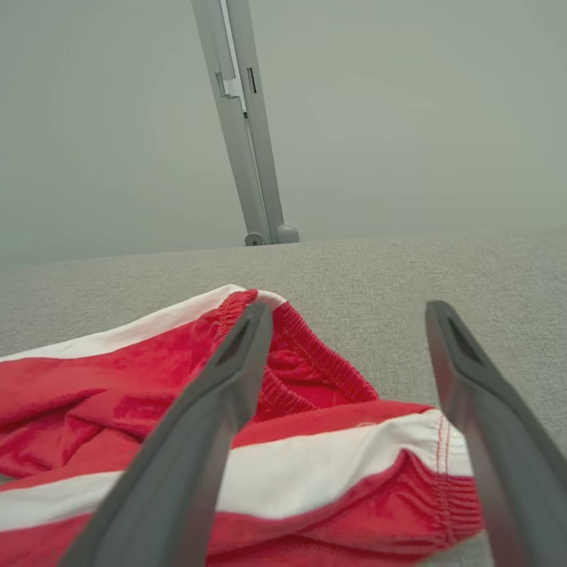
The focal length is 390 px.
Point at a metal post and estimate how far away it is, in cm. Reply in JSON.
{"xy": [237, 120], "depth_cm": 60.6}
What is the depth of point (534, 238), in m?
0.376
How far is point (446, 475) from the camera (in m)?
0.142
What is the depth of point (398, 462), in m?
0.148
